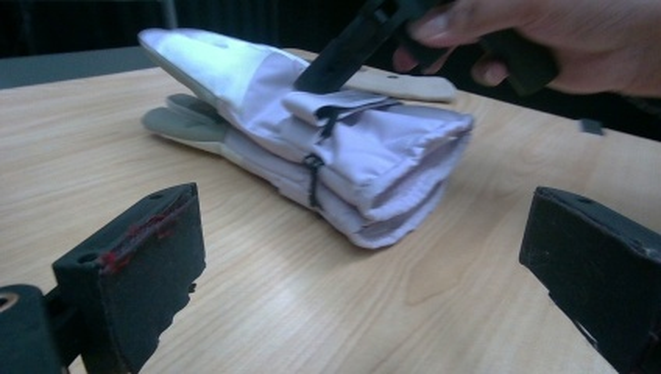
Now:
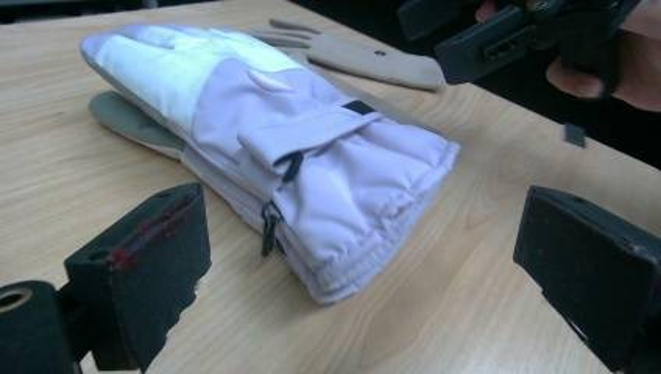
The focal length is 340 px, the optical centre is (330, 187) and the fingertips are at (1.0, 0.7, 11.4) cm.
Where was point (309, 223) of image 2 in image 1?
[348, 156]
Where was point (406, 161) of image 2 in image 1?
[428, 120]
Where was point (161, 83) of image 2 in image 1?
[216, 69]
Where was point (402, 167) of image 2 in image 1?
[425, 121]
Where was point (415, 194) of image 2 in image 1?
[441, 131]
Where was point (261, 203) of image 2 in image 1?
[299, 166]
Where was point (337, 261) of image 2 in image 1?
[375, 180]
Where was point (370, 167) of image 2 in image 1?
[397, 124]
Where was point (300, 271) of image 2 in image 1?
[340, 218]
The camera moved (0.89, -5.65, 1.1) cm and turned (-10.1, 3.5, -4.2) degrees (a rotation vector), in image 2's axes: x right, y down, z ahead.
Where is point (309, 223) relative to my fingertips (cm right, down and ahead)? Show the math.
In image 1: (348, 156)
Lens distortion: small
With the camera's turn undone = (348, 156) rotated by (10.1, -3.5, 4.2) degrees = (332, 95)
Disparity in y = 95 - 223 = -128 px
Pixels from centre = 95 - 187 = -92 px
Depth = (focal length × move down - pixels from centre × move ahead) / disparity = (340 × (-5.65) - (-92) × 1.1) / (-128) = (-1921 - (-101.2)) / (-128) = -1819.8 / (-128) = 14.2 cm
Right of the camera = (x - centre x) × depth / focal length = (309 - 330) × 14.2 / 340 = -0.9 cm
Down from the camera = (y - centre y) × depth / focal length = (223 - 187) × 14.2 / 340 = 1.5 cm
From the fingertips = (right, down, depth) - fingertips = (-0.9, 1.5, 14.2) - (1.0, 0.7, 11.4) = (-1.9, 0.8, 2.8) cm
Between the fingers? no
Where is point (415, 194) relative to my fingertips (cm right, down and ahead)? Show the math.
In image 1: (441, 131)
Lens distortion: small
With the camera's turn undone = (441, 131) rotated by (10.1, -3.5, 4.2) degrees = (429, 77)
Disparity in y = 77 - 194 = -117 px
Pixels from centre = 77 - 187 = -110 px
Depth = (focal length × move down - pixels from centre × move ahead) / disparity = (340 × (-5.65) - (-110) × 1.1) / (-117) = (-1921 - (-121)) / (-117) = -1800 / (-117) = 15.4 cm
Right of the camera = (x - centre x) × depth / focal length = (415 - 330) × 15.4 / 340 = 3.9 cm
Down from the camera = (y - centre y) × depth / focal length = (194 - 187) × 15.4 / 340 = 0.3 cm
From the fingertips = (right, down, depth) - fingertips = (3.9, 0.3, 15.4) - (1.0, 0.7, 11.4) = (2.9, -0.4, 4.0) cm
Between the fingers? no
